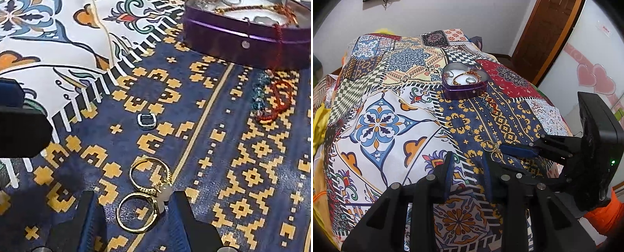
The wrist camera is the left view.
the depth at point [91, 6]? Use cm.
Approximately 22.5 cm
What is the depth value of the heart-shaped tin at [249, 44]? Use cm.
Approximately 17.4 cm
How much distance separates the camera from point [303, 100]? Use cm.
Approximately 15.8 cm
